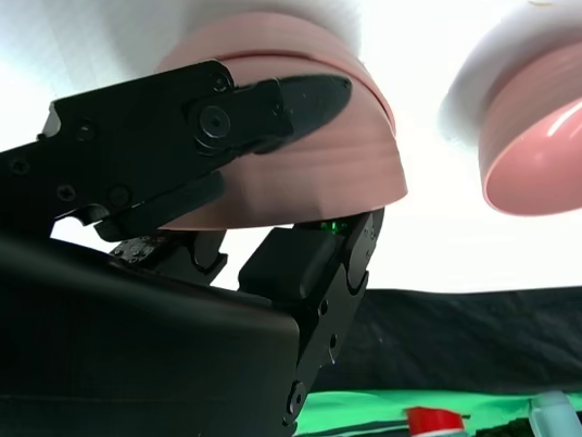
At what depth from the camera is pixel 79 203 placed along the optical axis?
79 millimetres

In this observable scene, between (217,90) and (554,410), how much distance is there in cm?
89.6

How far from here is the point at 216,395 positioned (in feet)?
0.25

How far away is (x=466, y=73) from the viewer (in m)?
0.24

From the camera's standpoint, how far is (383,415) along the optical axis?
2.525ft

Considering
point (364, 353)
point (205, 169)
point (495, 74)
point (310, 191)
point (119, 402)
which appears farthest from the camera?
point (364, 353)

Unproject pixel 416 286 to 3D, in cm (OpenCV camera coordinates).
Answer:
(15.1, 8.2, 51.1)

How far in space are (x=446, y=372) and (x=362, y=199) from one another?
66.5cm

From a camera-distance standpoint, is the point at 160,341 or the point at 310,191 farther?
the point at 310,191

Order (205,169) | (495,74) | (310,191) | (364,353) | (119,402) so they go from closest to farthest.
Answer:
1. (119,402)
2. (205,169)
3. (310,191)
4. (495,74)
5. (364,353)

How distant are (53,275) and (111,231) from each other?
0.03 m

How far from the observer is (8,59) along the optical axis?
207 millimetres

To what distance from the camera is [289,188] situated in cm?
12.7

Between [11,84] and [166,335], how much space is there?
0.697 feet

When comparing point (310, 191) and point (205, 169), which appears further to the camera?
point (310, 191)

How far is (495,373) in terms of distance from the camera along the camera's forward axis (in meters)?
0.71

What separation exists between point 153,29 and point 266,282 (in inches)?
5.75

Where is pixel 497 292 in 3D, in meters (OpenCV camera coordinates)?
(0.372, 0.134, 0.753)

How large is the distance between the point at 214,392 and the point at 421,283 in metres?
0.47

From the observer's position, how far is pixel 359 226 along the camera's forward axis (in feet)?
0.45

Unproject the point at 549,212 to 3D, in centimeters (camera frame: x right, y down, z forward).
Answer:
(16.7, -0.4, 26.8)

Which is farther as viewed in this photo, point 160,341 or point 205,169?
point 205,169

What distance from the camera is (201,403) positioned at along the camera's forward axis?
0.07 metres
